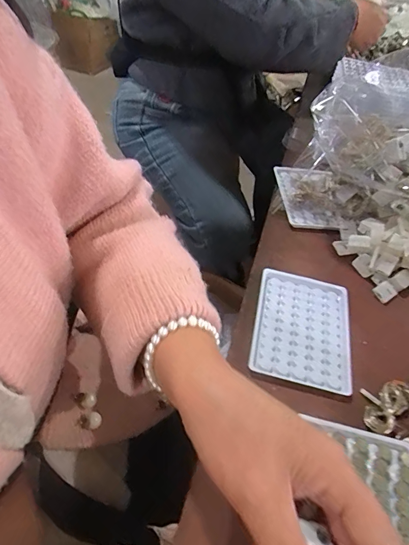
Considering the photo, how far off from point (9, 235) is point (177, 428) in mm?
399

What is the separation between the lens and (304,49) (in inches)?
28.43

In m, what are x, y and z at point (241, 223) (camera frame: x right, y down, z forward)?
(0.083, -0.111, 0.847)

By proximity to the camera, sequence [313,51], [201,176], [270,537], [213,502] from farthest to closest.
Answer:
[201,176]
[313,51]
[213,502]
[270,537]

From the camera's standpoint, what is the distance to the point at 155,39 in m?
0.794

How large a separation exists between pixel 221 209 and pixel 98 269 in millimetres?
595

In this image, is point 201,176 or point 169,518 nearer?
point 169,518

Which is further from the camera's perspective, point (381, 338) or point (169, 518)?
point (169, 518)

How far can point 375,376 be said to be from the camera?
1.183ft

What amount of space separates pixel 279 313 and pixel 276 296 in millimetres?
22

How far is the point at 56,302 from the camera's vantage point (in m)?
0.268

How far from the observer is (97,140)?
0.302 metres

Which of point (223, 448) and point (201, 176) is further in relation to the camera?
point (201, 176)

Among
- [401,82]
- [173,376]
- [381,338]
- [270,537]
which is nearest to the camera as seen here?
[270,537]

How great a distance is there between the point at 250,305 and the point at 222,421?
20.4 cm

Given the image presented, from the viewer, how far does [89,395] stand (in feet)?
1.204

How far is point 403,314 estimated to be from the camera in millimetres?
424

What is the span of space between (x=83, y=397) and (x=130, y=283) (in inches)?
6.42

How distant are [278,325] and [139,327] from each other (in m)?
0.180

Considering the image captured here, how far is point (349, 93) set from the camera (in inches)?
18.59

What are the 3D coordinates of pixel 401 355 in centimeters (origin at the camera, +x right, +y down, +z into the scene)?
(20.0, 8.5, 38.1)

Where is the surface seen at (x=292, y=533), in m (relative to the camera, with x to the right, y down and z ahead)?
(0.042, 0.125, 0.180)

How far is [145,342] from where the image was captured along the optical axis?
24.9 cm
